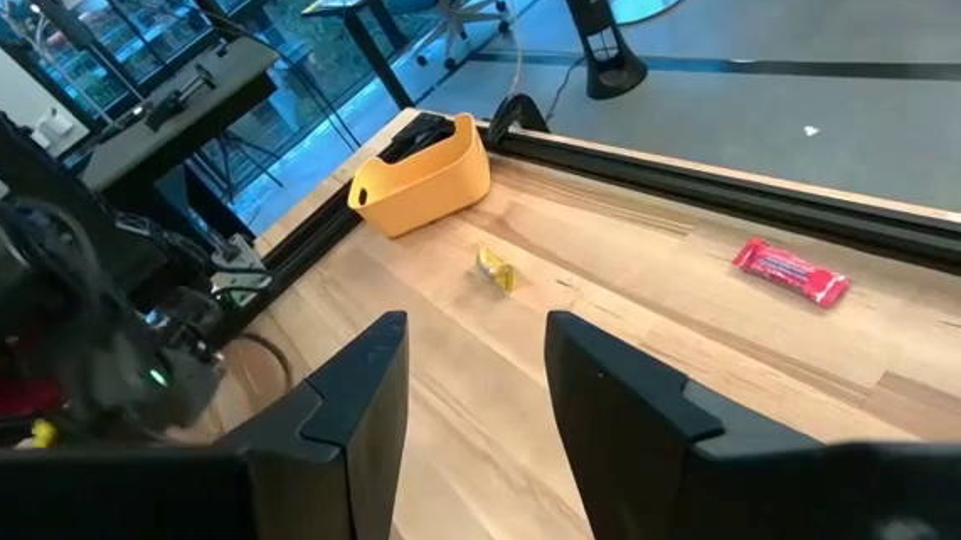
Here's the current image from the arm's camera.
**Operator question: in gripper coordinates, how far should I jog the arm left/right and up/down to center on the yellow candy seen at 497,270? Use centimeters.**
right 4.2 cm, down 13.2 cm

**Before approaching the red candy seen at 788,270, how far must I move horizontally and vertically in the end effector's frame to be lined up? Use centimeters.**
right 20.9 cm, down 8.1 cm

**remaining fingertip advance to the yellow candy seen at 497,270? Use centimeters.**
about 33.2 cm

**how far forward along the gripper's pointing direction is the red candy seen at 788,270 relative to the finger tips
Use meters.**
about 0.216 m

